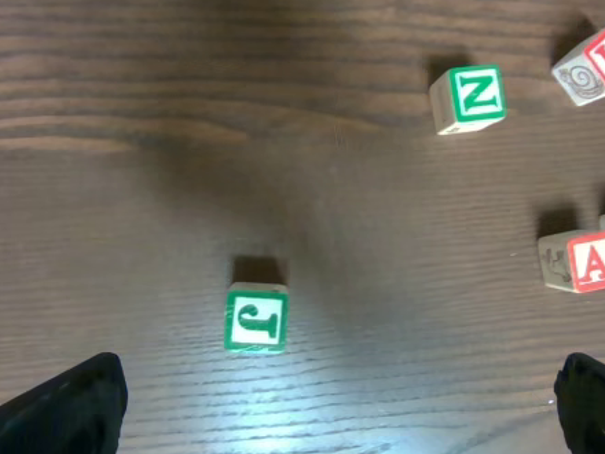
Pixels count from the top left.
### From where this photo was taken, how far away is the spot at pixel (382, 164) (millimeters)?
about 254 millimeters

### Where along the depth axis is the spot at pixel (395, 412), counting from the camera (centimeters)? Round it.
about 25 centimeters

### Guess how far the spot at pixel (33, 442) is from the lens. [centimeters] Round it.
about 8 centimeters

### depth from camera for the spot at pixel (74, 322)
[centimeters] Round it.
about 24 centimeters

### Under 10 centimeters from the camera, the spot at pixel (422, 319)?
nope

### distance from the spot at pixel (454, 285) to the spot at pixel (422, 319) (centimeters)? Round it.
about 3 centimeters

